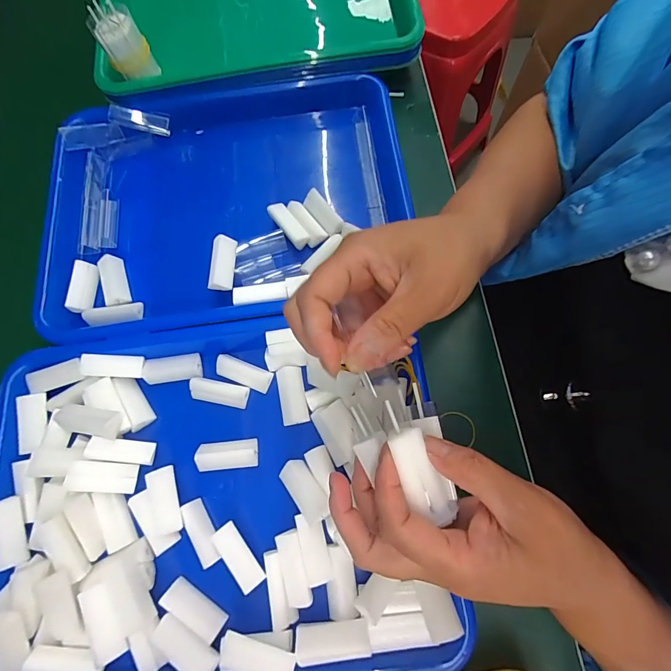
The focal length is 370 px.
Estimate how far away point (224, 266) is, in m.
0.311
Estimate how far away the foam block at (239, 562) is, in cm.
26.0
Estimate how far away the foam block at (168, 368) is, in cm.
31.1
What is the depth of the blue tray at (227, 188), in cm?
36.3
